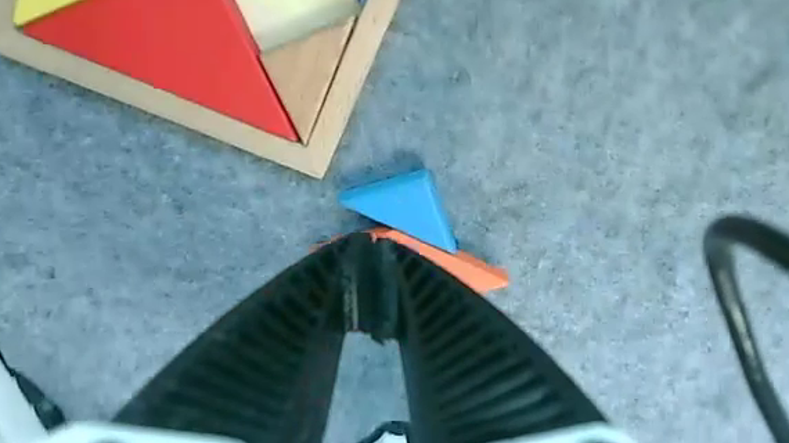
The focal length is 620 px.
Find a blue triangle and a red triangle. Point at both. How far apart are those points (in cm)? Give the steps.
Blue triangle: pixel (402, 202), depth ≈ 22.2 cm
Red triangle: pixel (170, 29), depth ≈ 20.1 cm
Gap in the image plane ≈ 9.4 cm
Depth gap = 22.2 - 20.1 = 2.1 cm
Distance = √(gap in the image plane² + depth gap²) = √(9.4² + 2.1²) = 9.6 cm
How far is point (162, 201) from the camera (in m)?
0.234
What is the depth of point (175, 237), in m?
0.239
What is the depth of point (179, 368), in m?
0.085
